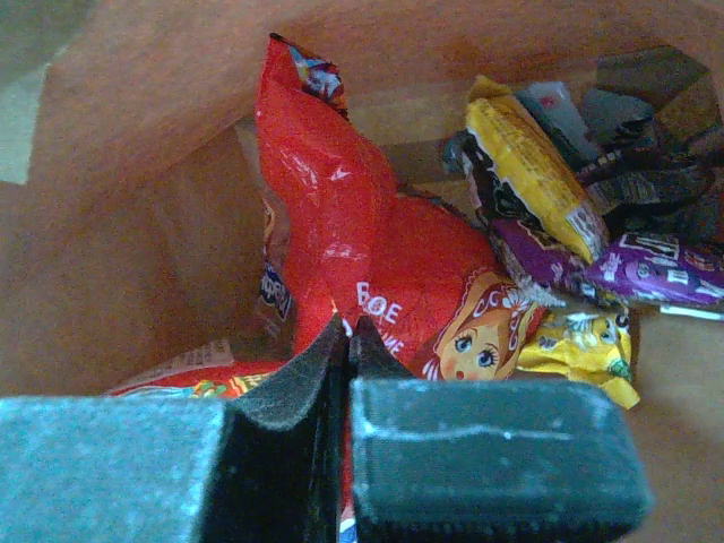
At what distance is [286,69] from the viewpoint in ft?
0.477

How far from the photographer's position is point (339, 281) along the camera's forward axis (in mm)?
143

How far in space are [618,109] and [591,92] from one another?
1.9 centimetres

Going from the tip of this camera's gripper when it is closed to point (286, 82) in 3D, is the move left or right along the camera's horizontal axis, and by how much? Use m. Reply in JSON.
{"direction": "left", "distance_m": 0.024}

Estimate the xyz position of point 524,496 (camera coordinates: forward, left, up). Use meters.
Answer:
(0.029, -0.010, -0.015)

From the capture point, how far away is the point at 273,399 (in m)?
0.077

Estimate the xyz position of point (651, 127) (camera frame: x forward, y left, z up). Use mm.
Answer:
(241, -153, 77)

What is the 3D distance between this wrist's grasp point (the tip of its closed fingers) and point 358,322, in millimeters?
16

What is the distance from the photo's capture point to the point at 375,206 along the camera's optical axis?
14.3 cm

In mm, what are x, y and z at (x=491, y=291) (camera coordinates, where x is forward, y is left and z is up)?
(198, -54, -10)

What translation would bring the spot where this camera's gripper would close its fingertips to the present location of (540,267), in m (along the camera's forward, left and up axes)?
(0.055, -0.081, 0.017)

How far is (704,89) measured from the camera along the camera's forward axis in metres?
0.231

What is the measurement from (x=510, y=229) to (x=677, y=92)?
4.93 inches

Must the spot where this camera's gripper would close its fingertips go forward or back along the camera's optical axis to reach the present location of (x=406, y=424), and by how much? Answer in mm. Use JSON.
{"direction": "back", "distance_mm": 117}

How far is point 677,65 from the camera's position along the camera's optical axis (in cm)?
23.3

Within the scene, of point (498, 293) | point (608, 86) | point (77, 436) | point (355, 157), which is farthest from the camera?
point (608, 86)

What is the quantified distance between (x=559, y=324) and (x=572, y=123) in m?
0.119

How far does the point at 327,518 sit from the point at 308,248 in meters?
0.090

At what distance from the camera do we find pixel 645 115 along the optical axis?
240 mm

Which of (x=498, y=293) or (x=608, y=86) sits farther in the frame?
(x=608, y=86)

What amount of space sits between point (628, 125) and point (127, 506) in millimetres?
289

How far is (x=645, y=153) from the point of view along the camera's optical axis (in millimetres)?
237

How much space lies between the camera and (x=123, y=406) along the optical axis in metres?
0.033

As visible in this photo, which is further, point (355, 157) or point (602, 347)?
point (602, 347)

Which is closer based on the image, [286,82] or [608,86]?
[286,82]

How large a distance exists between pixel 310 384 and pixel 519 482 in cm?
6.0

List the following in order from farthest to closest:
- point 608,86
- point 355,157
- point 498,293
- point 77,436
1. point 608,86
2. point 498,293
3. point 355,157
4. point 77,436
